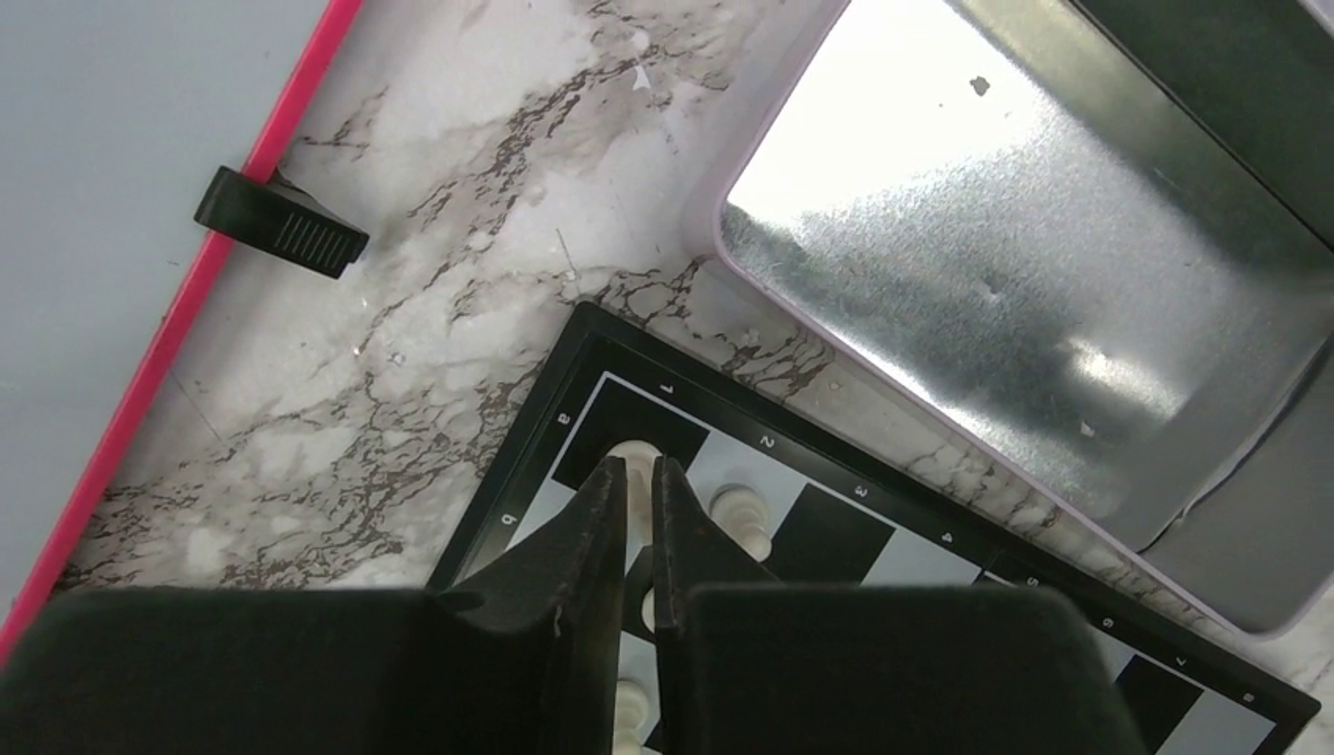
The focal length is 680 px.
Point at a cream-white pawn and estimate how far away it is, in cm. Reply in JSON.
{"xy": [738, 510], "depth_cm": 18.2}
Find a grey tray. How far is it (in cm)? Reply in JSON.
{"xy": [983, 205], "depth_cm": 19.2}
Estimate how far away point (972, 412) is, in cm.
20.7
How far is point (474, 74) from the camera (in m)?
0.173
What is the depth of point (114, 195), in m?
0.131
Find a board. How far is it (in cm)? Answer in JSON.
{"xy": [864, 526], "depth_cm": 19.6}
